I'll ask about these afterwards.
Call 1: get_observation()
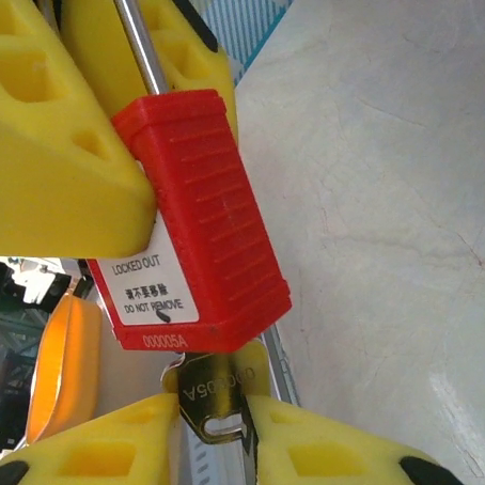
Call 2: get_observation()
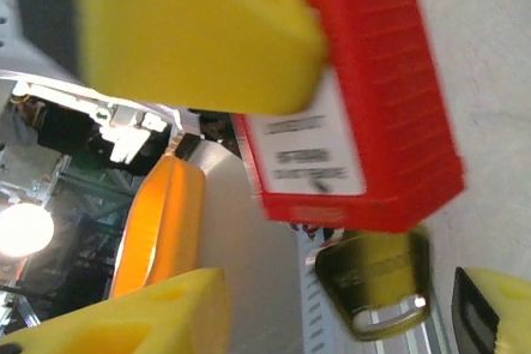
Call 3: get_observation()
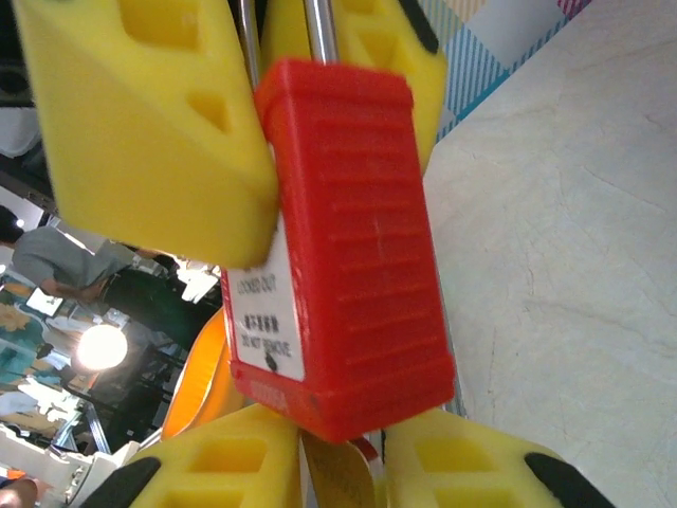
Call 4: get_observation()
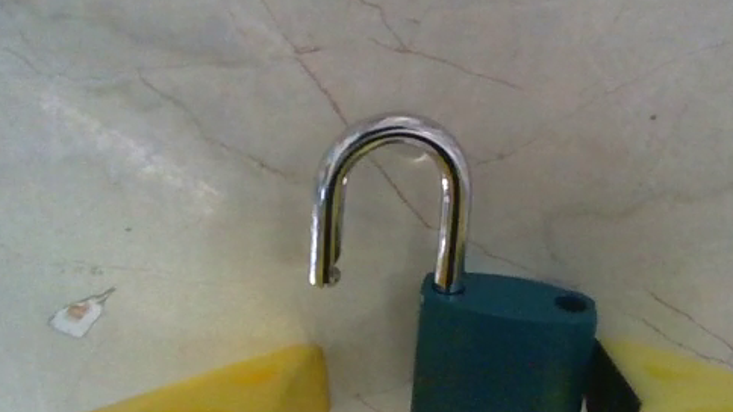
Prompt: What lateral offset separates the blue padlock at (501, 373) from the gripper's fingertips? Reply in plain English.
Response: The TCP must translate sideways to align with the blue padlock at (501, 373), by 0.6 cm right.

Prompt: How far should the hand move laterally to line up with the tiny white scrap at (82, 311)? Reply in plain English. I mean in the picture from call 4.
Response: Relative to the jaws, the side-to-side position of the tiny white scrap at (82, 311) is 5.7 cm left.

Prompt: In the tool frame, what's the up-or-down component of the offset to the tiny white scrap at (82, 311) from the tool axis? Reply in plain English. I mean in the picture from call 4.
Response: To bring the jaws onto the tiny white scrap at (82, 311) vertically in the wrist view, the gripper should travel 1.1 cm up.

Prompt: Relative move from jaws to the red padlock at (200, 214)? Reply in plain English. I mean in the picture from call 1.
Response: The TCP reaches the red padlock at (200, 214) after a tool-frame translation of 0.2 cm left, 4.8 cm up and 0.2 cm back.

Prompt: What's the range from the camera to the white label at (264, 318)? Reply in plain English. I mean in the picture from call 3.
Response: The white label at (264, 318) has a depth from the camera of 5.9 cm.

